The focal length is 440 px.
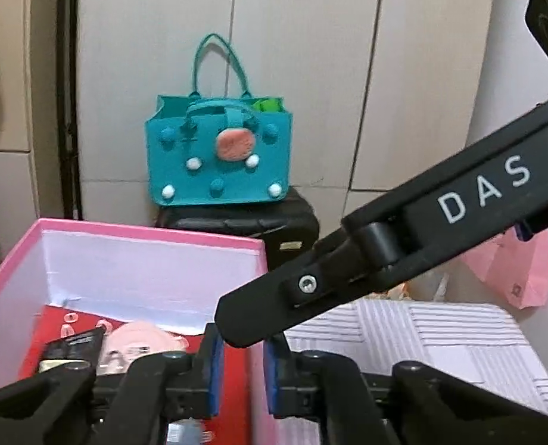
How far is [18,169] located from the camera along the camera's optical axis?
3.611 feet

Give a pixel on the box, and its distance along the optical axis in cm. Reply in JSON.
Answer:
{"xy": [149, 234], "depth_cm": 37.6}

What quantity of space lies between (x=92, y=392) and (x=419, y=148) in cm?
121.1

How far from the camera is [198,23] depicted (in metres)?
0.925

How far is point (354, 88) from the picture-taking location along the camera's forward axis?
107.0 cm

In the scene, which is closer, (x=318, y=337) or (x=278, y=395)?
(x=278, y=395)

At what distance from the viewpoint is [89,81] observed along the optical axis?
931 millimetres

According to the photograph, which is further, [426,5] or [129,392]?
[426,5]

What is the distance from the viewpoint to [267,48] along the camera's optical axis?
98.4cm

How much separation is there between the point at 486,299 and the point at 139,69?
103.4 cm

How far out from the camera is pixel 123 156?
1.034 m

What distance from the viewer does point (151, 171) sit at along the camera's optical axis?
2.887 feet

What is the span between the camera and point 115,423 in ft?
0.230

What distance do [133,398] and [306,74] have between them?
3.392 ft

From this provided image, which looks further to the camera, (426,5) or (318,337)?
(426,5)

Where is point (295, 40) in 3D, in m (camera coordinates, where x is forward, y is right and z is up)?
(0.985, 0.055, 0.427)

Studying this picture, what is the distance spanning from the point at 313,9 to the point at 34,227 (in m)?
0.847

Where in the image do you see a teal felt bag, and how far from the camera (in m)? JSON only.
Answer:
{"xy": [218, 153], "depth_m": 0.870}

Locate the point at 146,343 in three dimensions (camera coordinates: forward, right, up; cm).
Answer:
(34.4, -10.3, -9.9)
